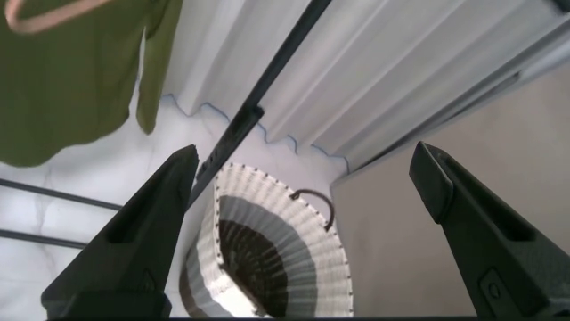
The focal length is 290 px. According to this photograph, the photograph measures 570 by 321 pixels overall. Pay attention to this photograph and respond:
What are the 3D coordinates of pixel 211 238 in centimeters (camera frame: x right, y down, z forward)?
(-16.4, 17.7, 66.7)

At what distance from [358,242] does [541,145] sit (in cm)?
79.0

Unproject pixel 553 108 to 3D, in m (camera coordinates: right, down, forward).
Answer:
(0.860, -0.171, 0.895)

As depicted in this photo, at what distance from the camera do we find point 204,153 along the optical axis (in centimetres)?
128.1

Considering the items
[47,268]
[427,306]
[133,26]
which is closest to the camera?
[133,26]

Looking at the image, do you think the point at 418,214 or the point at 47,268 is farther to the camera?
the point at 418,214

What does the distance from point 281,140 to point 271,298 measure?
0.829 meters

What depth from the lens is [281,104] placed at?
1.381 m

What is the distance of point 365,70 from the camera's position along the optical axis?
4.013 ft

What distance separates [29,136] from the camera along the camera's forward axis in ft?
1.668

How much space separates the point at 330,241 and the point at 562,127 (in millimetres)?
795

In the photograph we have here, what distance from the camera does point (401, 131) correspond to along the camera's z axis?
1.526 metres

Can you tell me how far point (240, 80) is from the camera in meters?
1.264

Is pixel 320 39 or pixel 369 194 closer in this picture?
pixel 320 39

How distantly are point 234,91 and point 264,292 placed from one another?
853 mm

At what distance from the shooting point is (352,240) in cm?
139.8

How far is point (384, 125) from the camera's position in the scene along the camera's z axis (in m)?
1.528

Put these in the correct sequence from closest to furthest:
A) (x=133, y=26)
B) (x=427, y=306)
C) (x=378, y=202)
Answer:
(x=133, y=26), (x=427, y=306), (x=378, y=202)

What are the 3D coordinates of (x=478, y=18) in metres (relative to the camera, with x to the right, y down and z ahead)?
(0.731, -0.536, 1.051)

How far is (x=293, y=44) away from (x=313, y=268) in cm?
70.6

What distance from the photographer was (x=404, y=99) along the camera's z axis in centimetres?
137.9

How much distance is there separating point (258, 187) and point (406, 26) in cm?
81.0
